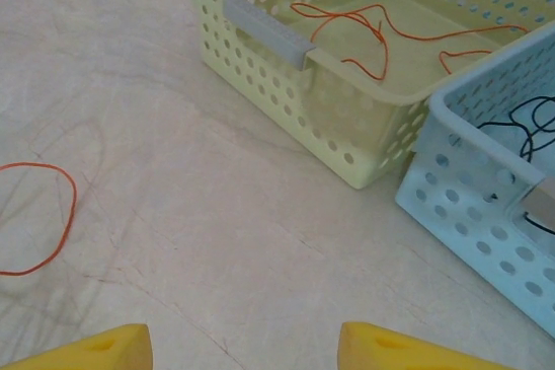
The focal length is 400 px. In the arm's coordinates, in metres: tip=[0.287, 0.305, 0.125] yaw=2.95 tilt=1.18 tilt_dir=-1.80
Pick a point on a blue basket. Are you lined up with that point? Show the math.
Blue basket: at (467, 182)
Where the gripper would land, going straight down: below the image
Offset right in the image ≈ 0.120 m
Offset up in the image ≈ 0.104 m
Image right, in the arm's axes = (cos(yaw), sin(yaw)) = (cos(2.95), sin(2.95)) = (-0.982, 0.190)
Image up, in the arm's axes = (-sin(yaw), cos(yaw)) = (-0.190, -0.982)
Move = offset right · image right + offset up · image up = 0.120 · (-0.982, 0.190) + 0.104 · (-0.190, -0.982) = (-0.138, -0.079) m
Target = tip + move = (0.287, 0.305) + (-0.138, -0.079) = (0.149, 0.226) m
Length of the move = √((-0.138)² + (-0.079)²) = 0.159 m
Lined up (within 0.02 m)? 0.159 ≥ 0.02, so no
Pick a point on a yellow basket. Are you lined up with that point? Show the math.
Yellow basket: at (359, 122)
Where the gripper would land, going straight down: below the image
Offset right in the image ≈ 0.071 m
Offset up in the image ≈ 0.147 m
Image right, in the arm's axes = (cos(yaw), sin(yaw)) = (cos(2.95), sin(2.95)) = (-0.982, 0.190)
Image up, in the arm's axes = (-sin(yaw), cos(yaw)) = (-0.190, -0.982)
Move = offset right · image right + offset up · image up = 0.071 · (-0.982, 0.190) + 0.147 · (-0.190, -0.982) = (-0.098, -0.131) m
Target = tip + move = (0.287, 0.305) + (-0.098, -0.131) = (0.189, 0.174) m
Length of the move = √((-0.098)² + (-0.131)²) = 0.164 m
Lined up (within 0.02 m)? 0.164 ≥ 0.02, so no
